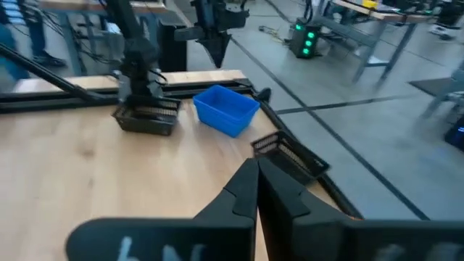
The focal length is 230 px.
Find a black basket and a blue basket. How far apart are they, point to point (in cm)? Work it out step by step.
Black basket: at (291, 156), depth ≈ 59.6 cm
Blue basket: at (235, 109), depth ≈ 71.2 cm
Gap across the image ≈ 18.9 cm
Depth gap = 71.2 - 59.6 = 11.6 cm
Distance = sqrt(gap across the image^2 + depth gap^2) = sqrt(18.9^2 + 11.6^2) = 22.2 cm
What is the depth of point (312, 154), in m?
0.558
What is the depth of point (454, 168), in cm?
204.3
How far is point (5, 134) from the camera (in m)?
0.535
